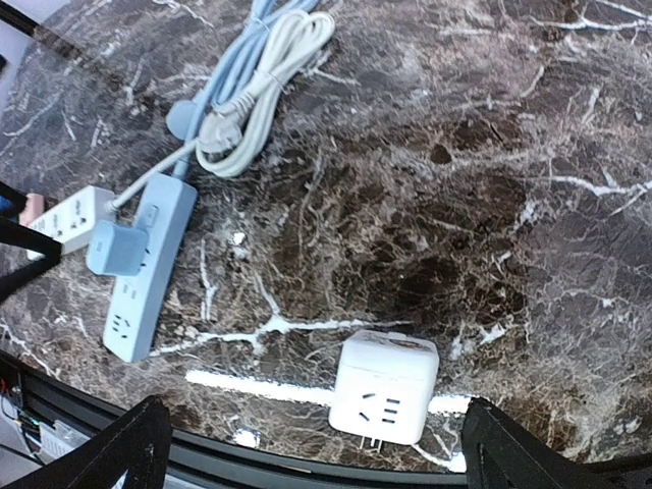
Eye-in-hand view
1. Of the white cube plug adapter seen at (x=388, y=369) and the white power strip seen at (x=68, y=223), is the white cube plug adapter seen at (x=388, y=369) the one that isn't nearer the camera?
no
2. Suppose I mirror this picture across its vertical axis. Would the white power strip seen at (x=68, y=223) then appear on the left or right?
right
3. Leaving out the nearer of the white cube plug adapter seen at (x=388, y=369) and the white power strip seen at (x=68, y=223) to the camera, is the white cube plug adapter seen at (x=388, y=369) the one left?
no
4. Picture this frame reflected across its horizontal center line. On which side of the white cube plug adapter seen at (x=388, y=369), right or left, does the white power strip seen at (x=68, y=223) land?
left
